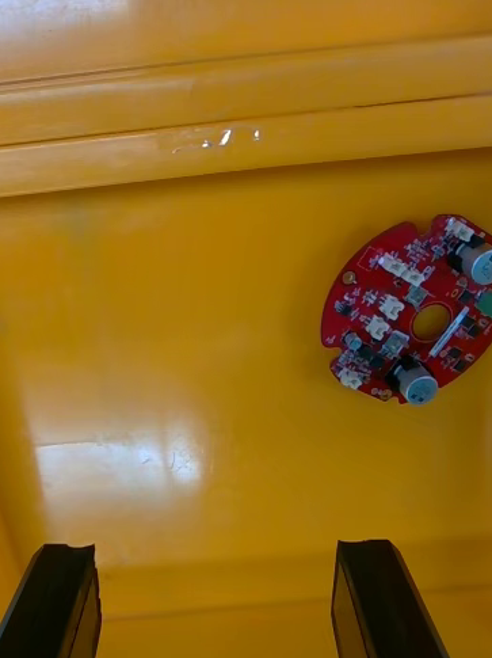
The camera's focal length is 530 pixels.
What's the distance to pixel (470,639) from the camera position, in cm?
31cm

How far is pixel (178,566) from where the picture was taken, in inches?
12in

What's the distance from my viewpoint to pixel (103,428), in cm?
28cm

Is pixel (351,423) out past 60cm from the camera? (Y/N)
N

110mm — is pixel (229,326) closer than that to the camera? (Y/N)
N

